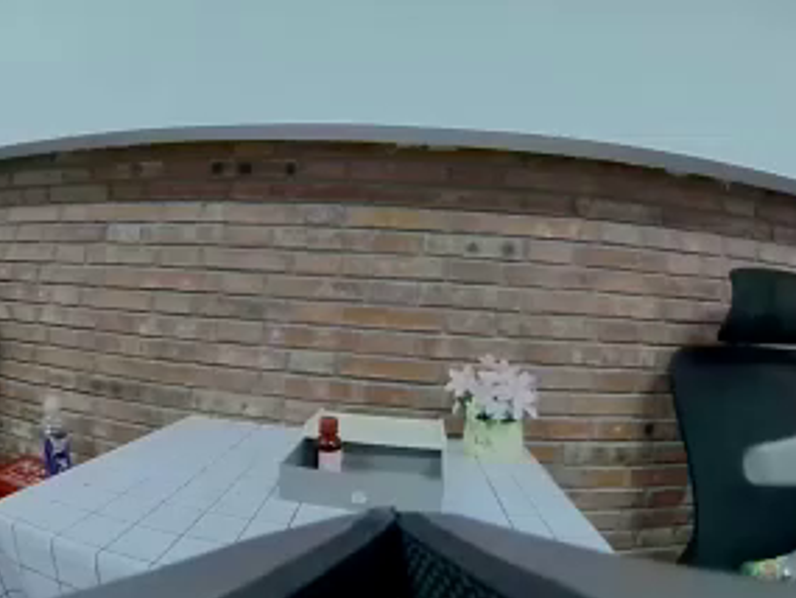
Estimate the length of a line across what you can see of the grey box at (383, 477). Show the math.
True span ≈ 23.0 cm
Edge pixels: (281, 472), (443, 481)
Span in the image = √((443 - 281)² + (481 - 472)²) = 162 px
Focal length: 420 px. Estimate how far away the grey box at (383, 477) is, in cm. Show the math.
Depth = focal length · true span / span in the image = 420 · 23.0 / 162 = 59.6 cm
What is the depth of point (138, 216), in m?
1.019
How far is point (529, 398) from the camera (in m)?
0.797
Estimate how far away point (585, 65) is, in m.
0.798
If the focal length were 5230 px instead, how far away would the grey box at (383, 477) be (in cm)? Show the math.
Depth = focal length · true span / span in the image = 5230 · 23.0 / 162 = 742.5 cm
